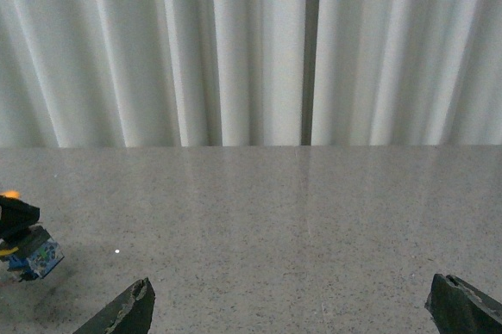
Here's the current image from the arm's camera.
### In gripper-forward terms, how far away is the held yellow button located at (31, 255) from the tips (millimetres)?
169 millimetres

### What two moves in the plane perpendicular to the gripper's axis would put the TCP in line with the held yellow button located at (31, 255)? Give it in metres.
left 0.209 metres / down 0.119 metres

